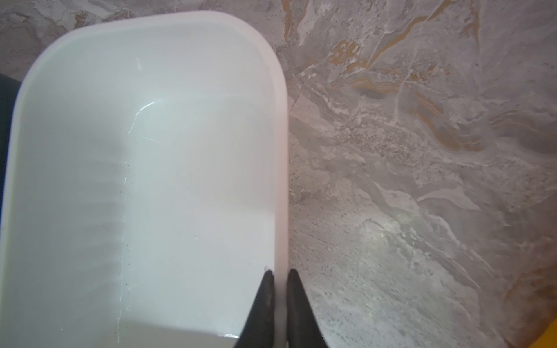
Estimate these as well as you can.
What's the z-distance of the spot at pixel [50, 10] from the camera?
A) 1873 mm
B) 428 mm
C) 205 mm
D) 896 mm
C

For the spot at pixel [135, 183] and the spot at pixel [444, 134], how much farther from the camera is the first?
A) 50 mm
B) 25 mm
B

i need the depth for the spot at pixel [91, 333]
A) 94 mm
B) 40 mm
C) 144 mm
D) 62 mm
C

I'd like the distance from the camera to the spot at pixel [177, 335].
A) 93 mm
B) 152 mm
B

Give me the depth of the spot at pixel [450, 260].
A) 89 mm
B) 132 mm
B

